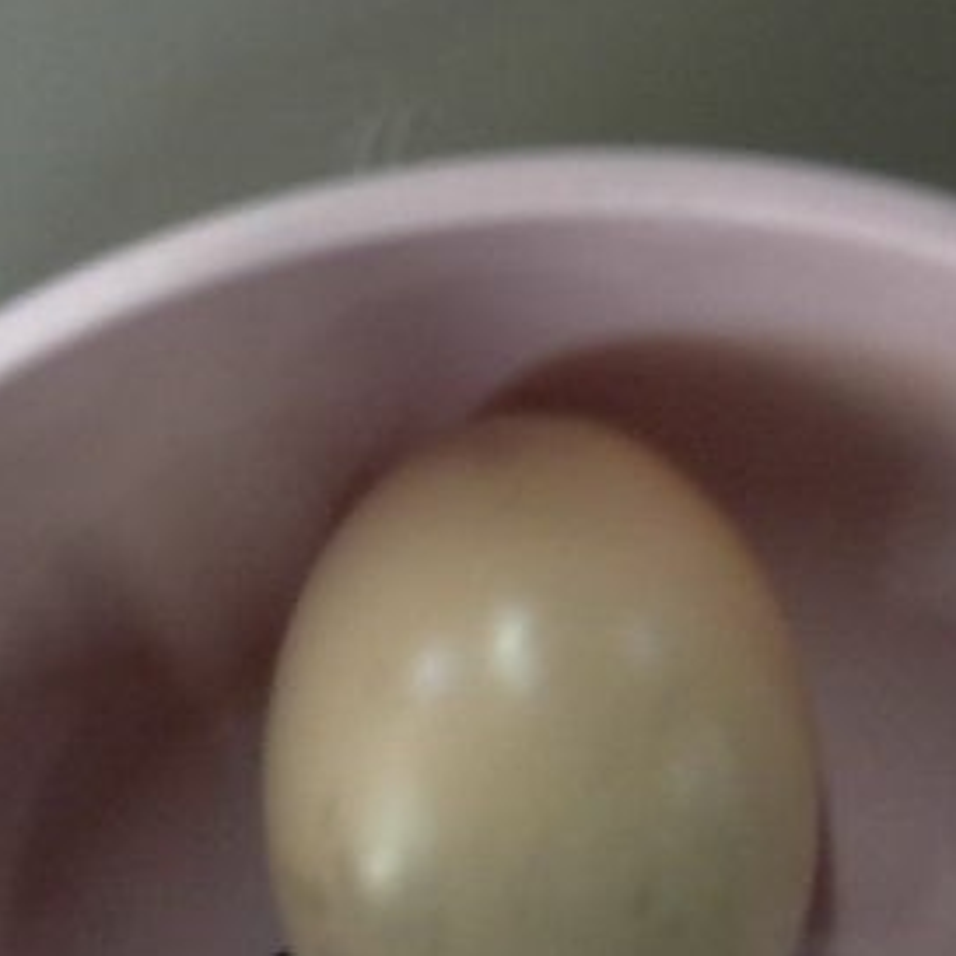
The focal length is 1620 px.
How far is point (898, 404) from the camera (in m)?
0.112
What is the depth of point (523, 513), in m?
0.116
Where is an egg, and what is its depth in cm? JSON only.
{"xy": [541, 758], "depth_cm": 10.9}
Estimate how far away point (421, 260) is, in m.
0.091
